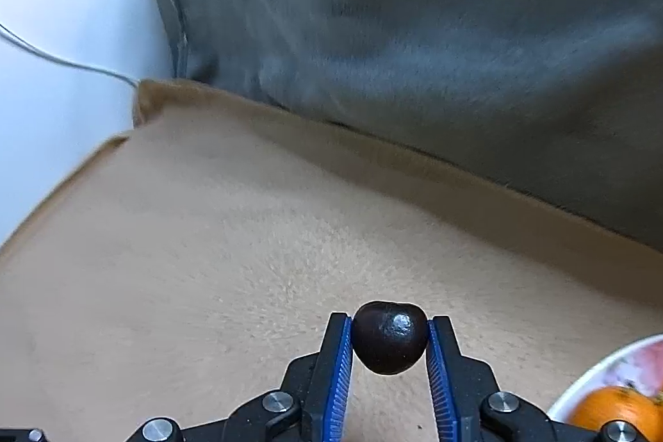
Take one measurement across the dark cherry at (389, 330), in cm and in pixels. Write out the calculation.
Actual size ~ 2.3 cm
Edge pixels: (385, 375), (392, 302)
Size in pixels = sqrt((392 - 385)**2 + (375 - 302)**2) = 73 px
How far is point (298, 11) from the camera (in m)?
0.215
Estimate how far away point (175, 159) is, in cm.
30.0
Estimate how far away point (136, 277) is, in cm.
23.0
